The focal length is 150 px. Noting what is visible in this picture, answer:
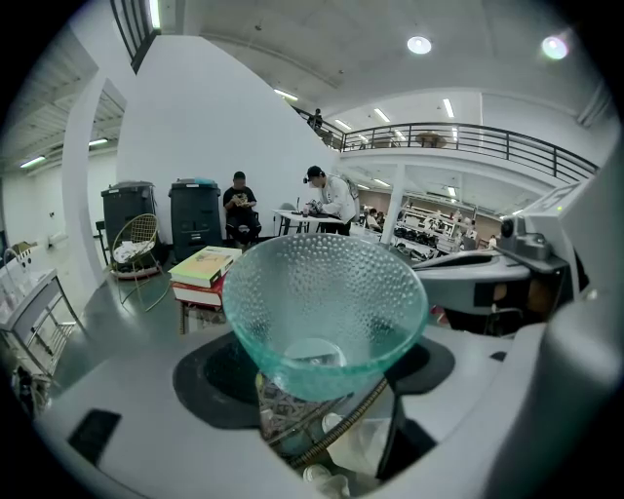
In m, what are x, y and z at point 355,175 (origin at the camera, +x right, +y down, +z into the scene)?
(1.558, -2.770, 5.126)

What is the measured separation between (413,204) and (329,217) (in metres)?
3.796

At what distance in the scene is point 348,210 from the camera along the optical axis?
1.894 m

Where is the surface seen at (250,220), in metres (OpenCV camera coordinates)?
(-0.971, -0.430, 2.109)

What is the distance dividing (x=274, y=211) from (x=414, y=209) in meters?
4.116

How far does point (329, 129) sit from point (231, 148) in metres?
3.959

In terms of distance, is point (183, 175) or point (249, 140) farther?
point (249, 140)

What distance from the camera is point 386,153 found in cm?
347.9

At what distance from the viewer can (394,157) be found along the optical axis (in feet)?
11.122

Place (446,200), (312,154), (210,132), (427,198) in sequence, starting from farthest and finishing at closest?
(427,198)
(446,200)
(312,154)
(210,132)

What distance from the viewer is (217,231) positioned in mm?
1690

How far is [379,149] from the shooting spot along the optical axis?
142.02 inches

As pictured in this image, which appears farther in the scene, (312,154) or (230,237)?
(312,154)

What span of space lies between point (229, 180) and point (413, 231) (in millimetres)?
4399

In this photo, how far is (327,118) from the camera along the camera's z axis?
14.081ft

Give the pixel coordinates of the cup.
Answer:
[328,306]

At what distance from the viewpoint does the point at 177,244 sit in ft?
4.466

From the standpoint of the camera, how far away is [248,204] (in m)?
2.136
